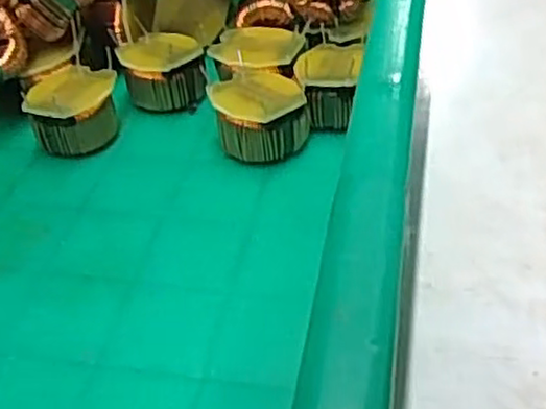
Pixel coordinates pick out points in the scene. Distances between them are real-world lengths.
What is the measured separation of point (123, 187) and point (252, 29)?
7.7 cm

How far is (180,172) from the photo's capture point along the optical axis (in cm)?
23.1

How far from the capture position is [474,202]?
0.21 meters

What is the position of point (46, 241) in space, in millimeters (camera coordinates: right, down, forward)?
(-65, 11, 208)

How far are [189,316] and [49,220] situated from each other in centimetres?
6.0

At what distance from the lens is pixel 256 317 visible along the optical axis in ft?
0.59

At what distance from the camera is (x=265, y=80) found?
23.4 cm

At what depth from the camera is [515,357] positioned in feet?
0.56

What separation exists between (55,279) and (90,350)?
0.03 m

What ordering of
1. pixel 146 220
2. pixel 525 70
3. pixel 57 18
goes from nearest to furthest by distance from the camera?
pixel 146 220
pixel 57 18
pixel 525 70

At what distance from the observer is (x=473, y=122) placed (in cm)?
24.8

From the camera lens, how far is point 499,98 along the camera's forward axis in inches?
10.15

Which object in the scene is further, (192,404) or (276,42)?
(276,42)

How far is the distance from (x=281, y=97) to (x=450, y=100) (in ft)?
0.23

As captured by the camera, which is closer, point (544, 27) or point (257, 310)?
point (257, 310)

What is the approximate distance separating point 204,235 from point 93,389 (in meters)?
0.06

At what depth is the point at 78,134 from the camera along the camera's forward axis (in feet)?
0.77

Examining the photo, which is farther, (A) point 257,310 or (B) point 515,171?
(B) point 515,171

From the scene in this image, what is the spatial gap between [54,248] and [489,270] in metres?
0.12

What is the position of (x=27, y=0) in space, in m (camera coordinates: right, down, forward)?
(-0.082, -0.068, 0.242)

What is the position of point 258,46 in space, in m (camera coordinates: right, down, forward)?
(-0.005, -0.054, 0.253)

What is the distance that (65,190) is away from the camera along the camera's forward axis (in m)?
0.23

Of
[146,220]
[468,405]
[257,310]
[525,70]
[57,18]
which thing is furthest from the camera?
[525,70]
